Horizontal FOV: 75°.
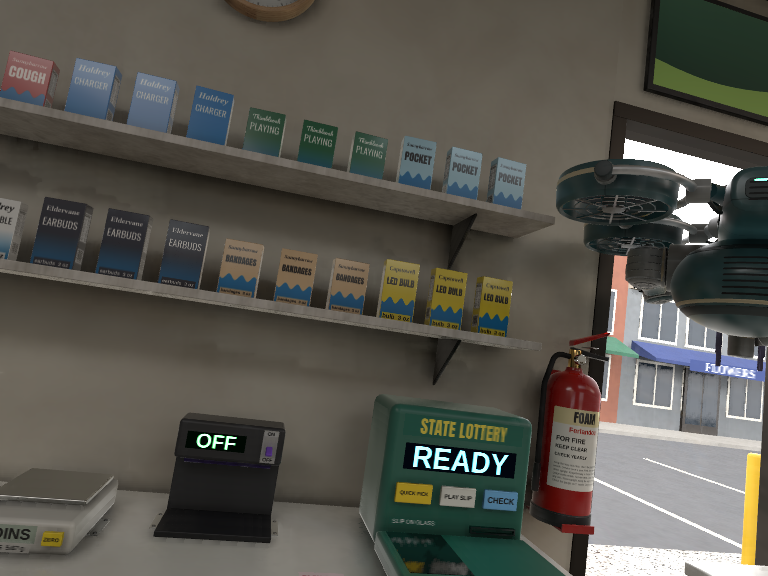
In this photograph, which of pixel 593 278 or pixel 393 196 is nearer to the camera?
pixel 393 196

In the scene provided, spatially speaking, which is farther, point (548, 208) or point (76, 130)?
point (548, 208)

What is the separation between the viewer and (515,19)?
5.000 feet

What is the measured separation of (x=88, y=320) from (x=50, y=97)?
1.669 ft

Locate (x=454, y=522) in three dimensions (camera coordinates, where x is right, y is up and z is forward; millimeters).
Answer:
(152, -506, 1081)

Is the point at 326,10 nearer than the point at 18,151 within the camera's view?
No

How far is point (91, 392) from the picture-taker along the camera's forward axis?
3.887ft

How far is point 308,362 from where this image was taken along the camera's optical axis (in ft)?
4.276

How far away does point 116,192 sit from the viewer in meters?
1.232

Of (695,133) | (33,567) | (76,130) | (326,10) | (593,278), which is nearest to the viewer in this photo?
(33,567)

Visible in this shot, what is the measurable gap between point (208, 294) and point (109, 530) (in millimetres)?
483

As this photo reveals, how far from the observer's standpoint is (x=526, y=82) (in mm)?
1515

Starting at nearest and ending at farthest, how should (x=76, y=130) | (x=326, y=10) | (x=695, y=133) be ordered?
1. (x=76, y=130)
2. (x=326, y=10)
3. (x=695, y=133)

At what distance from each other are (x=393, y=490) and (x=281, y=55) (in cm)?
113.6

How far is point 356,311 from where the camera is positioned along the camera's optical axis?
120.3cm

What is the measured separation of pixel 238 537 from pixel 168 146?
82.8 cm

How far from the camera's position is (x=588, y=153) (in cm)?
154.4

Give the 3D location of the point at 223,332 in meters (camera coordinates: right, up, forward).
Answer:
(-0.405, -0.112, 1.262)

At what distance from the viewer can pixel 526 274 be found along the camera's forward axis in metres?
1.463

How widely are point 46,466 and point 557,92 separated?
5.569 feet

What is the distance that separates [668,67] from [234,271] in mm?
1501

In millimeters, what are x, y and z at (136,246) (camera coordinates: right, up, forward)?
(-545, 91, 1103)

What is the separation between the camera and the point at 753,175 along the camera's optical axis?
36.46 inches
